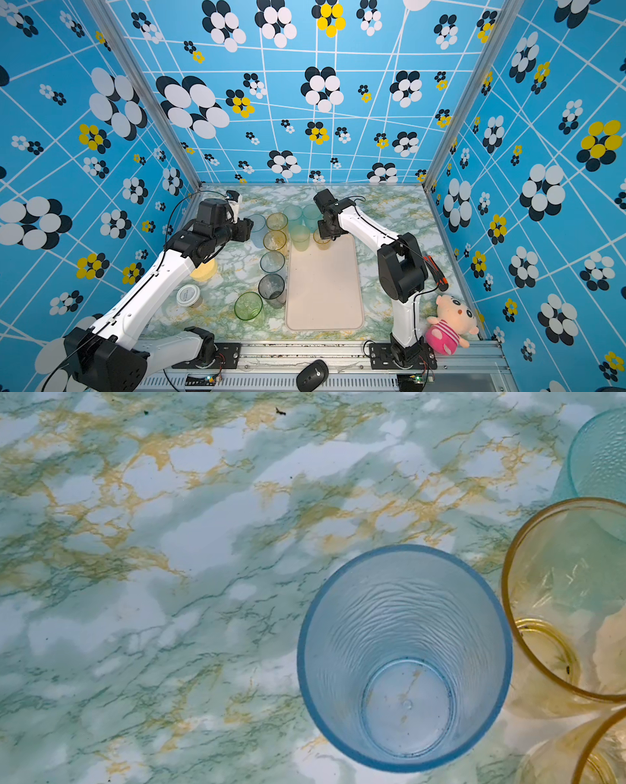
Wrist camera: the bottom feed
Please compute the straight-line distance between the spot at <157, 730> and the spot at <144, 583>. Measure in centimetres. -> 9cm
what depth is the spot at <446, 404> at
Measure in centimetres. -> 40cm
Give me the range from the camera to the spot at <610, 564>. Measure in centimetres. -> 23cm
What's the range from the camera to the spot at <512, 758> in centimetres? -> 30cm
